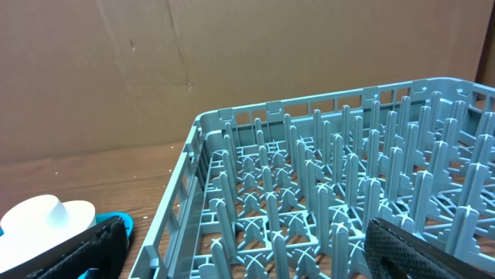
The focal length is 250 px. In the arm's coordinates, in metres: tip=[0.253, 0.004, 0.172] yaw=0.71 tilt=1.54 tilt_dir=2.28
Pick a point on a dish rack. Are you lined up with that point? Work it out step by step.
Dish rack: at (298, 167)
Spot straight below the gripper: below the picture
Offset right in the picture ≈ 0.057 m
Offset up in the picture ≈ 0.248 m
Picture right, in the arm's axes = (cos(yaw), sin(yaw)) = (cos(0.71), sin(0.71)) = (0.758, 0.652)
Picture up, in the arm's axes = (-sin(yaw), cos(yaw)) = (-0.652, 0.758)
Move = offset right · picture right + offset up · picture up = 0.057 · (0.758, 0.652) + 0.248 · (-0.652, 0.758) = (-0.118, 0.225) m
New position = tip + move = (0.253, 0.004) + (-0.118, 0.225) = (0.135, 0.229) m
Length of the move = √((-0.118)² + 0.225²) = 0.254 m
Lined up (within 0.02 m)? 0.254 ≥ 0.02, so no
